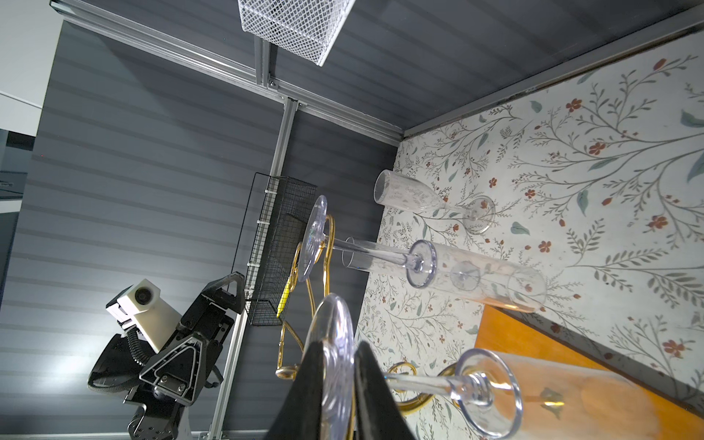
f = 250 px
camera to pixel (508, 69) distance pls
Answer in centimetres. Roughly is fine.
45 cm
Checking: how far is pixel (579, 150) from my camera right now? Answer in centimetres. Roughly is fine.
33 cm
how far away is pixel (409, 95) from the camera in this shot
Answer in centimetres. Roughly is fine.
62 cm
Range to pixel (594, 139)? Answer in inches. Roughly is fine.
13 in
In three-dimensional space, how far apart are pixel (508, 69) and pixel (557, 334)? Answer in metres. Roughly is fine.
0.41 m
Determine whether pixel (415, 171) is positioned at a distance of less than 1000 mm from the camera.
Yes
